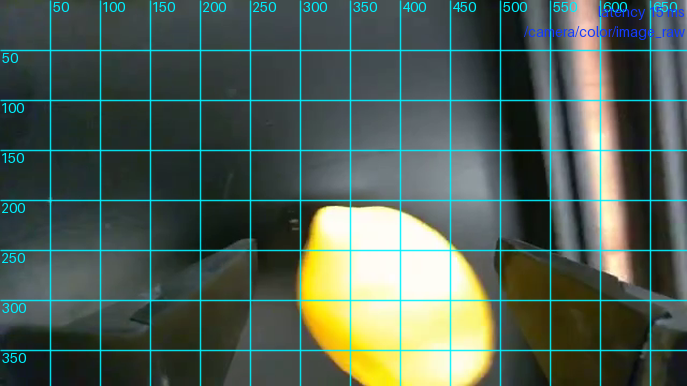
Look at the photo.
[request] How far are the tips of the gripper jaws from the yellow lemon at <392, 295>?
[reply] roughly 0.017 meters
